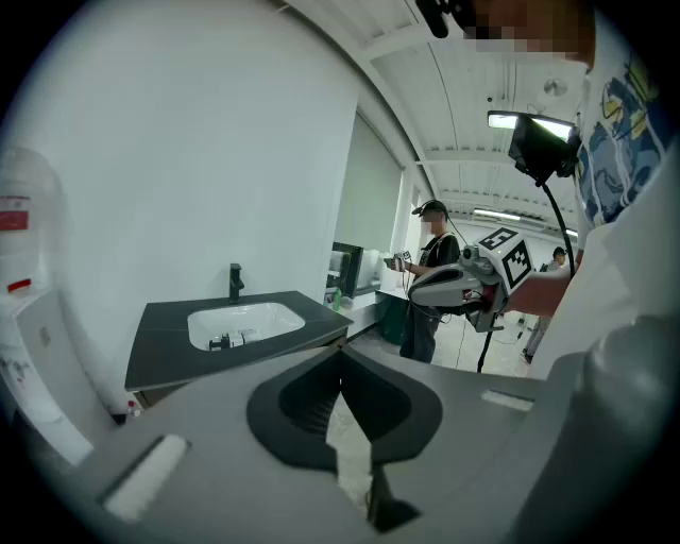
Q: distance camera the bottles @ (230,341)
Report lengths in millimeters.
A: 518
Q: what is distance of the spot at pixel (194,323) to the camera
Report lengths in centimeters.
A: 48.4
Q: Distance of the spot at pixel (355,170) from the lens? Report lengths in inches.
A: 55.9
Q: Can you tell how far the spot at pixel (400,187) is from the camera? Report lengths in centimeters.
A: 226.9
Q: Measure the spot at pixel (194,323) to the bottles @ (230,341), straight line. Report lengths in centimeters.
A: 16.4
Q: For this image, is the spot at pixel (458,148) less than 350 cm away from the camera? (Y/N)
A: Y
